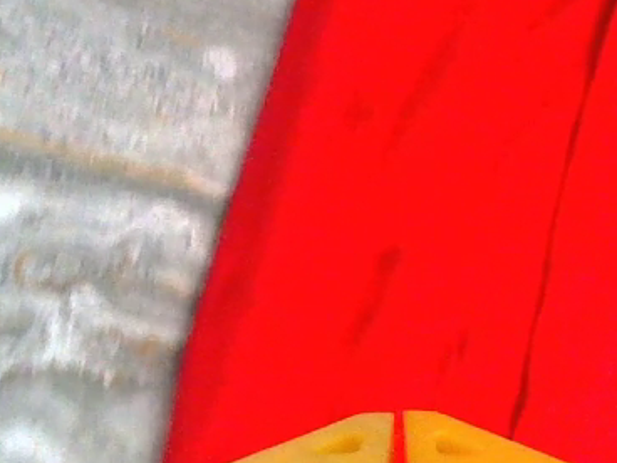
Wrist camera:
Which has the larger depth value, the surface at (x=495, y=101) or the surface at (x=2, y=317)?
the surface at (x=495, y=101)
